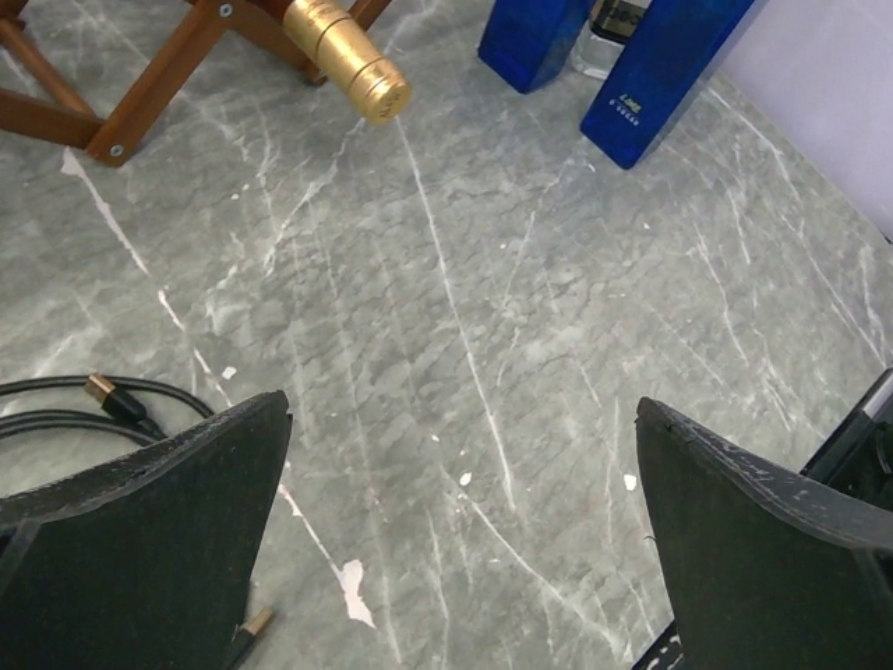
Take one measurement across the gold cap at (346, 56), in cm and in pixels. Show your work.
Actual size ≈ 2.7 cm
Endpoints: (326, 76), (367, 37)
Size in pixels = √((367 − 326)² + (76 − 37)²) = 57 px
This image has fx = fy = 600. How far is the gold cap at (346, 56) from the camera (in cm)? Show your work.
Depth = focal length × actual size / size in pixels = 600 × 2.7 / 57 = 28.4 cm
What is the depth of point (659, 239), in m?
0.49
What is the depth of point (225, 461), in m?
0.11
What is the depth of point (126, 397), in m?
0.29
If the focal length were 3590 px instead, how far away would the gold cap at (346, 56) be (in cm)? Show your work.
Depth = focal length × actual size / size in pixels = 3590 × 2.7 / 57 = 170.1 cm
